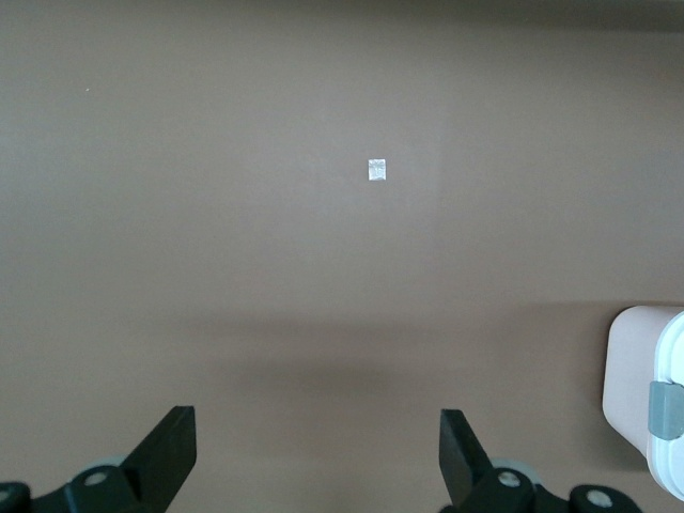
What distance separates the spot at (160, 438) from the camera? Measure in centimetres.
12.4 cm.

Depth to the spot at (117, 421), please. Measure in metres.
0.610 m.

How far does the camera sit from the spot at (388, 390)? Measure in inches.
24.3 in.

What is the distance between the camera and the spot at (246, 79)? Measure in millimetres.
571 mm.

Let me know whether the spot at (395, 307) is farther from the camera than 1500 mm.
No.

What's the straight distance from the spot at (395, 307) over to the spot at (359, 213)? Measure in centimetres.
14.6 cm.

